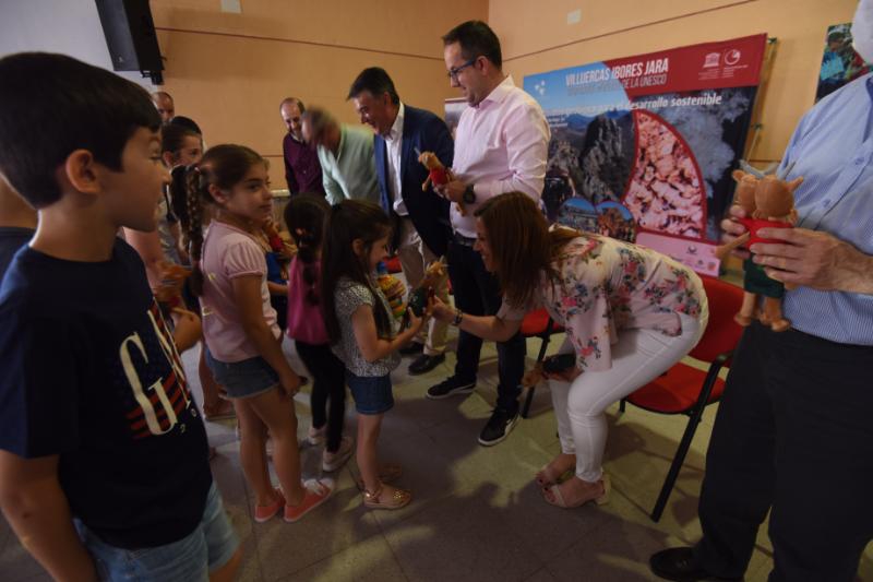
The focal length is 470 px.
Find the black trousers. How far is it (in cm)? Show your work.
Pixel: (483, 304)
Edge pixels: (457, 242), (510, 411)
Span in pixels = sqrt((510 - 457)**2 + (411 - 242)**2) = 177 px
True span ~ 69.3 cm
Distance = focal length * true span / span in pixels = 470 * 69.3 / 177 = 184.0 cm
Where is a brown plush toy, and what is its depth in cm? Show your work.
Pixel: (762, 213)
Edge pixels: (762, 322), (764, 174)
Span in pixels = sqrt((764 - 762)**2 + (322 - 174)**2) = 148 px
True span ~ 27.8 cm
Distance = focal length * true span / span in pixels = 470 * 27.8 / 148 = 88.3 cm
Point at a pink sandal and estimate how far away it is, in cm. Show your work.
Pixel: (566, 506)
Edge pixels: (542, 498), (609, 491)
Span in pixels = sqrt((609 - 542)**2 + (498 - 491)**2) = 67 px
True span ~ 21.6 cm
Distance = focal length * true span / span in pixels = 470 * 21.6 / 67 = 151.5 cm
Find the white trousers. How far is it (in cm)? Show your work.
Pixel: (612, 388)
Edge pixels: (562, 451), (704, 313)
Span in pixels = sqrt((704 - 562)**2 + (451 - 313)**2) = 198 px
True span ~ 56.9 cm
Distance = focal length * true span / span in pixels = 470 * 56.9 / 198 = 135.1 cm
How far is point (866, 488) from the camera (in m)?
0.89
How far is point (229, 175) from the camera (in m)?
1.22
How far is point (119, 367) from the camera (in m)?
0.74
